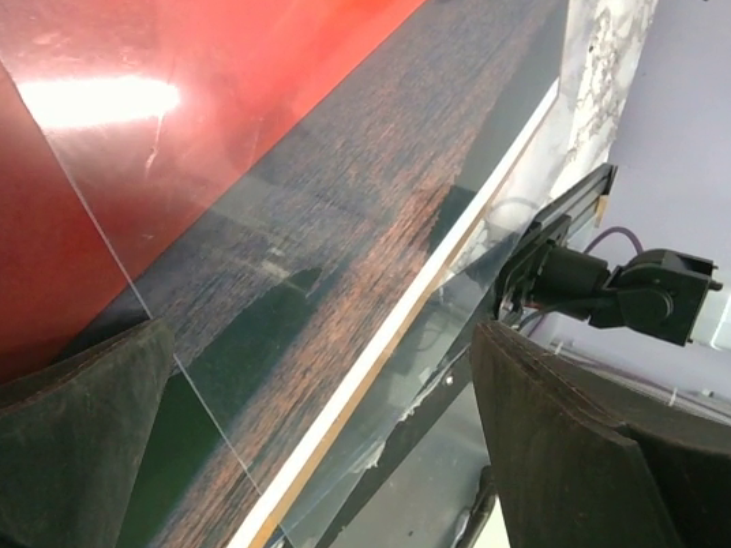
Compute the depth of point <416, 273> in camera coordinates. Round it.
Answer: 29 cm
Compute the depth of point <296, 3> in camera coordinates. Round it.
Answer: 15 cm
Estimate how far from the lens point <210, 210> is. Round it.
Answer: 15 cm
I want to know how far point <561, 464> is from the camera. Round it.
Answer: 9 cm
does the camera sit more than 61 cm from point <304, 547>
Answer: no
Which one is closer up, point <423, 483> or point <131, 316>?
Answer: point <131, 316>
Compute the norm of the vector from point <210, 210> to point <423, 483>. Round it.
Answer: 40 cm
